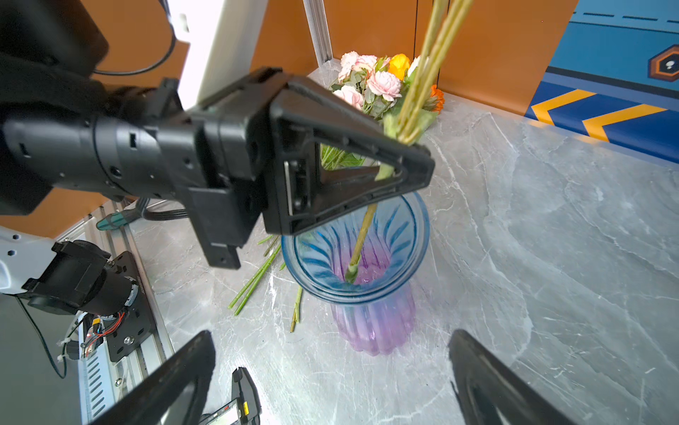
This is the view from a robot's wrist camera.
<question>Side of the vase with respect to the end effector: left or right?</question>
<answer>Right</answer>
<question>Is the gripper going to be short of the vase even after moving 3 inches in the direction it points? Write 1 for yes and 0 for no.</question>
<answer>0</answer>
